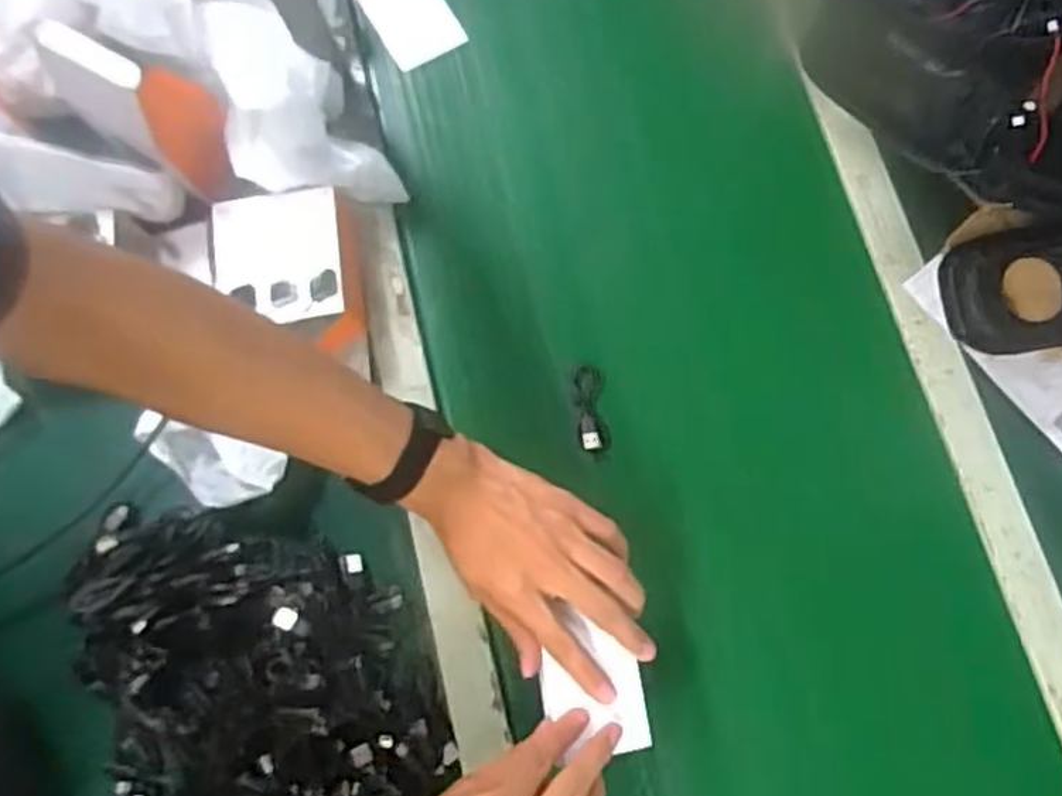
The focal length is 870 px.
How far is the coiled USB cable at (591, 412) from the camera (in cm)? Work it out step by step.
Edges: (583, 365), (596, 458)
Real span: about 7.9 cm
Apparent span = sqrt((596 - 583)^2 + (458 - 365)^2) = 94 px
Depth = focal length * real span / apparent span = 870 * 7.9 / 94 = 73.1 cm
